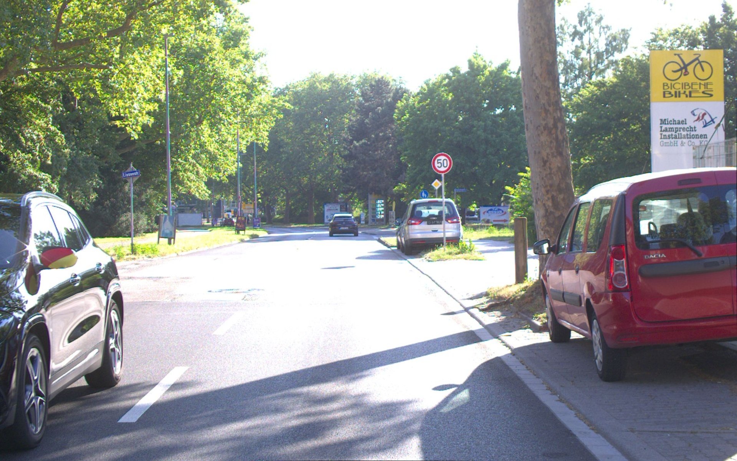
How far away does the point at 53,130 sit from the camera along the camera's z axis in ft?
171

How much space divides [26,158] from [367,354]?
43278 millimetres

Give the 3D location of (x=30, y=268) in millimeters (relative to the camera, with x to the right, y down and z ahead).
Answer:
(-2240, 282, 8770)

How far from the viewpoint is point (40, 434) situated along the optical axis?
815 cm

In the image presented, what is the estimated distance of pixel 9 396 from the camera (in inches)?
308

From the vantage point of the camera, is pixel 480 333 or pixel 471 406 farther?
pixel 480 333

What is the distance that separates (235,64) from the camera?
71.0 meters

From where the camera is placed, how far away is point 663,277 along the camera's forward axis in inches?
394

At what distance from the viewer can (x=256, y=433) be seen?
855 centimetres

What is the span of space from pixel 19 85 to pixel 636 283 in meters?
47.2

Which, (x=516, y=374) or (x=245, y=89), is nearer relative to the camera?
(x=516, y=374)

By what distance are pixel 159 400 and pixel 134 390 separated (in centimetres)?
71

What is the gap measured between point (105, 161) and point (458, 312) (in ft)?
163

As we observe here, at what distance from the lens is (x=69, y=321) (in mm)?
8779

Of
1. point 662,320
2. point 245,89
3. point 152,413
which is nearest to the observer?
point 152,413

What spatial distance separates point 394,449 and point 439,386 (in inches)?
106

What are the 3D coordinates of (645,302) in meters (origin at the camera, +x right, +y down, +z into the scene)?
(2.13, 0.58, 10.03)

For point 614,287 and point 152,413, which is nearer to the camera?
point 152,413

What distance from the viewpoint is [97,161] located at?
64.3 m

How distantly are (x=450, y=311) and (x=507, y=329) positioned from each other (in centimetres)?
274

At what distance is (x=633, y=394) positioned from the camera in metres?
10.1

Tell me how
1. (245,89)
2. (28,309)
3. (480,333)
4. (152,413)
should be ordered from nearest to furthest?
(28,309) → (152,413) → (480,333) → (245,89)

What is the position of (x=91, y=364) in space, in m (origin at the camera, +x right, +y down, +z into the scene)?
(-2.00, 1.00, 9.57)
